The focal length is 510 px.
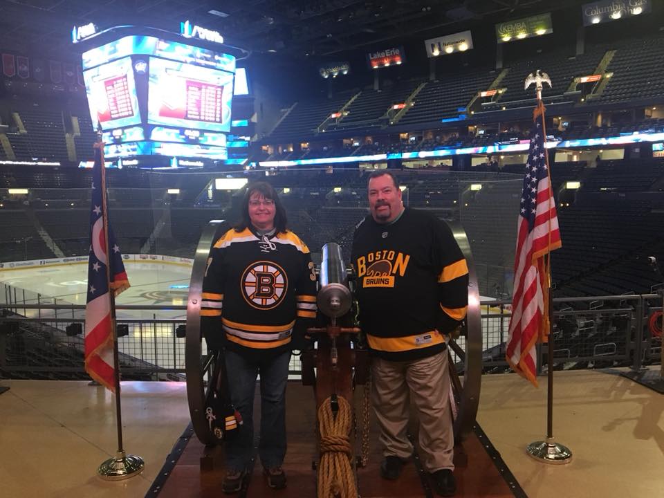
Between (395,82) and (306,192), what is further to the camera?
(395,82)

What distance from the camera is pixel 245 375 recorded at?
8.86 feet

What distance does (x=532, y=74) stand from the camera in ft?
11.5

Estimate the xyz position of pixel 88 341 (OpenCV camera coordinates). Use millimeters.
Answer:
(-1564, 594, 3283)

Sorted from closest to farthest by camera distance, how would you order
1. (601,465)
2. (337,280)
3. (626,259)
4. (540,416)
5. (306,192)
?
(337,280) → (601,465) → (540,416) → (306,192) → (626,259)

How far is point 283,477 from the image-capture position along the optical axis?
276 cm

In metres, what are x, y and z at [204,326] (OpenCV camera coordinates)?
(-0.67, 0.41, 2.68)

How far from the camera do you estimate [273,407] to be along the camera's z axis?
2740mm

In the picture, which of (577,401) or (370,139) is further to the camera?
(370,139)

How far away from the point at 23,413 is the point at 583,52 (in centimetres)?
2575

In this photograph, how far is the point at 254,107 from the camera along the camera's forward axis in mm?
33375

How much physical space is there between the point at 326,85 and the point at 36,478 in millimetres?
31433

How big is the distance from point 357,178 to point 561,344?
11.2 ft

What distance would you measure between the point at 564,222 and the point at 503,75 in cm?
1131

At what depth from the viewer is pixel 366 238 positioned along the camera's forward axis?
9.22 ft

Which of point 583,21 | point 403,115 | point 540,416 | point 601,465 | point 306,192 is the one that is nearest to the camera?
point 601,465

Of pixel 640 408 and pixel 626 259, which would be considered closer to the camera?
pixel 640 408

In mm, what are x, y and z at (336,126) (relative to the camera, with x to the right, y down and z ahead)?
(256, -6961, 29109)

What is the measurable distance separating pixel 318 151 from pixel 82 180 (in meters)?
12.5

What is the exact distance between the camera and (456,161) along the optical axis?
25875 mm

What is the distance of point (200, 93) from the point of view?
17766 millimetres

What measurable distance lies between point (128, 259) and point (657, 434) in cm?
772

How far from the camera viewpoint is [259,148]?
109 feet
